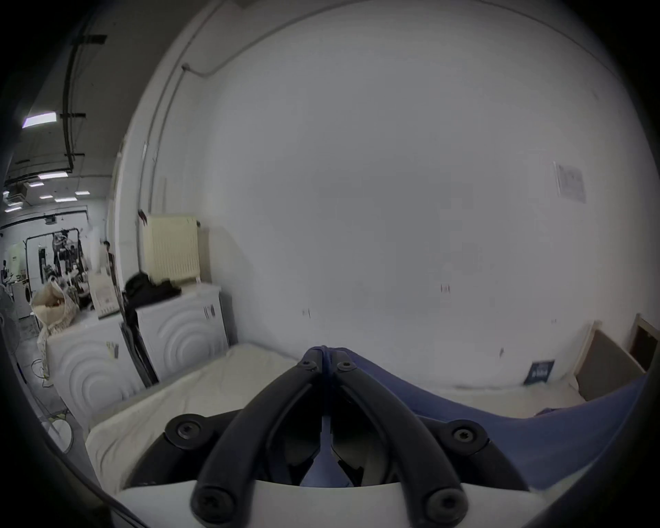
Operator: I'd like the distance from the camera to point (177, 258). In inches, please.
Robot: Approx. 40.6 inches
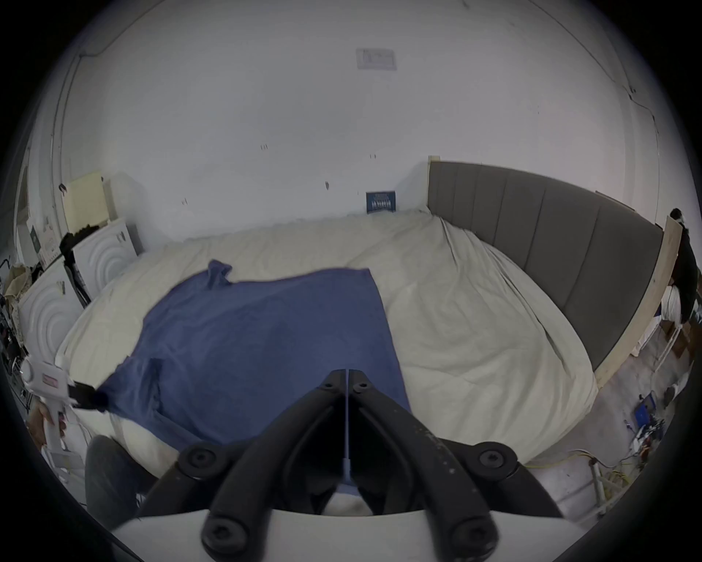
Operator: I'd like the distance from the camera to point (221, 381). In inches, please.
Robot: Approx. 11.2 inches
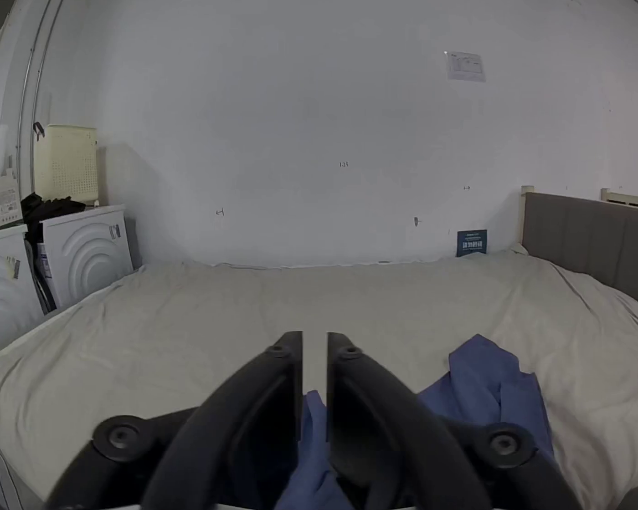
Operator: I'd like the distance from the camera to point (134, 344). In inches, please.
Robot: Approx. 21.6 inches
